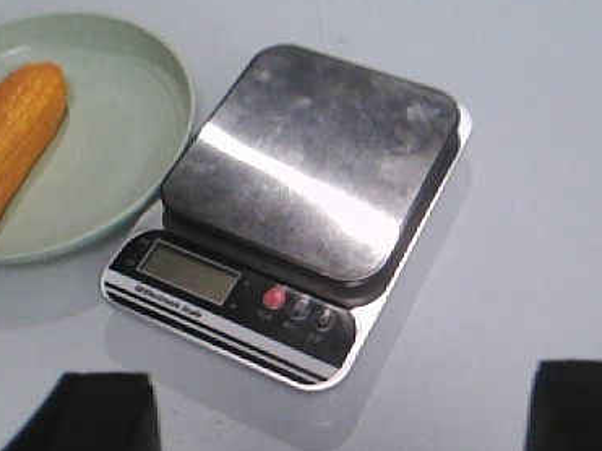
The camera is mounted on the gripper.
Relative to the camera, point (234, 25) sits at a depth of 57.7 cm.
The distance separating point (536, 148) and point (541, 49) is roughly 9.0 cm.
The estimated depth of point (536, 148) from the camera is 48.8 cm.
Out of point (474, 344) and point (466, 72), the one further from the camera is point (466, 72).
